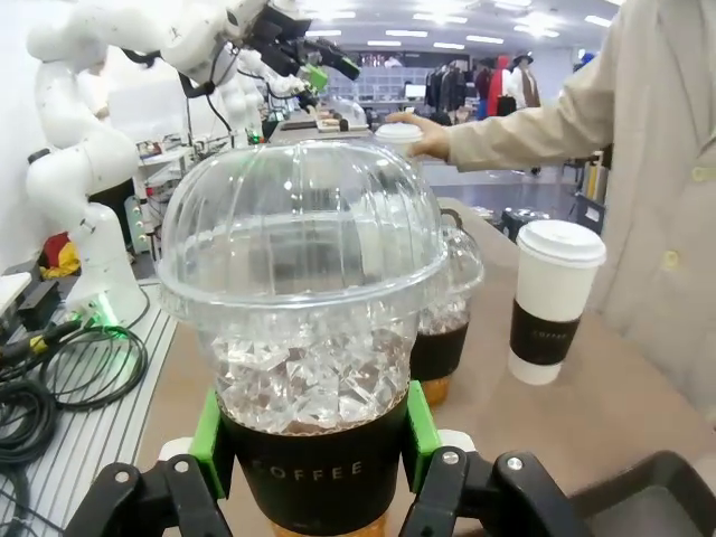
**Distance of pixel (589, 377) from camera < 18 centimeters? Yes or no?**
no

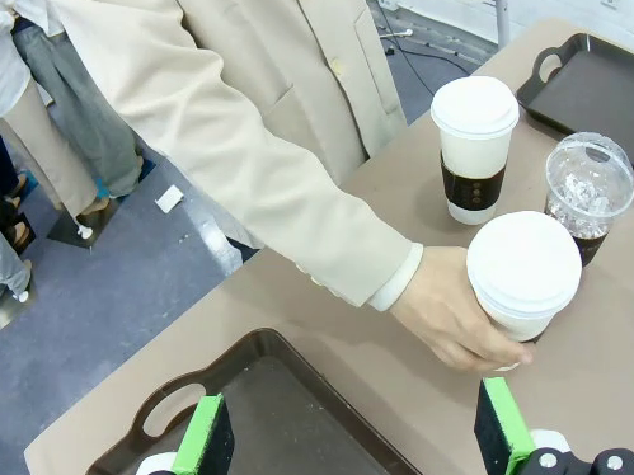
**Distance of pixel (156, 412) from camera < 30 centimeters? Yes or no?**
no

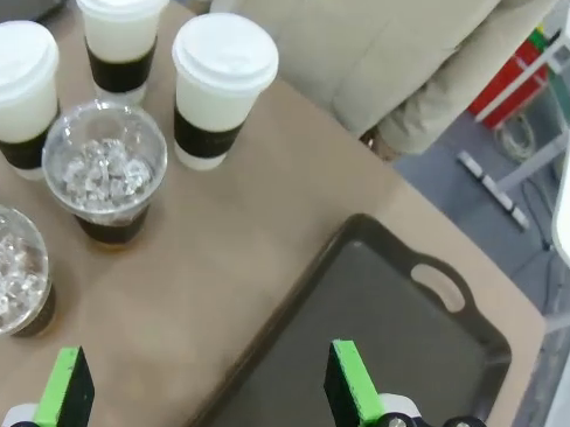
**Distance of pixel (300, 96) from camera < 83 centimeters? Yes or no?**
yes

